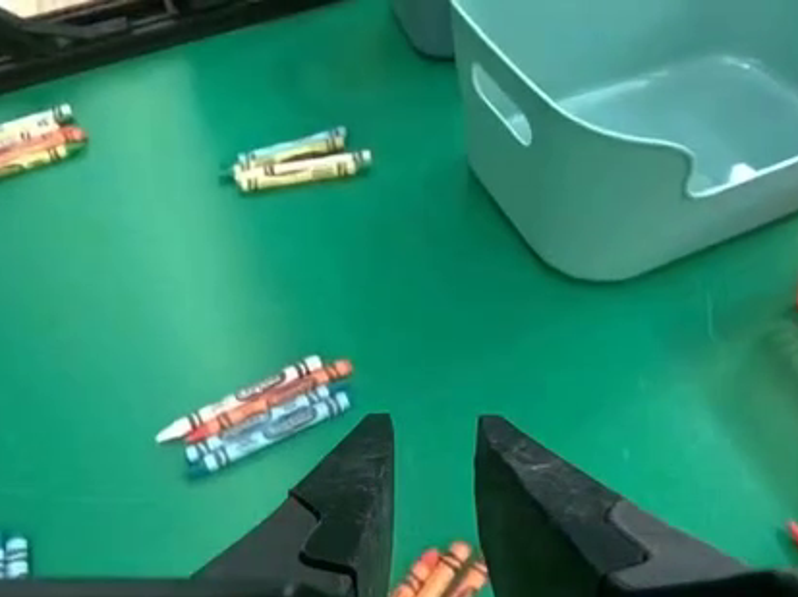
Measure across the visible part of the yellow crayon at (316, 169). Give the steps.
Real span: about 9.1 cm
Opposite edges: (236, 182), (370, 161)
Span in the image = sqrt((370 - 236)^2 + (182 - 161)^2) = 136 px
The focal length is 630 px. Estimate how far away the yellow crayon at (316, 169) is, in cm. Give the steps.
Depth = focal length * real span / span in the image = 630 * 9.1 / 136 = 42.2 cm
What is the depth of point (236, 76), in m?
0.500
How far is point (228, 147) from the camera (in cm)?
45.2
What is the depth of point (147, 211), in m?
0.421
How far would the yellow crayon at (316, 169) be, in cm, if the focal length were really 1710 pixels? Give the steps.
Depth = focal length * real span / span in the image = 1710 * 9.1 / 136 = 114.4 cm
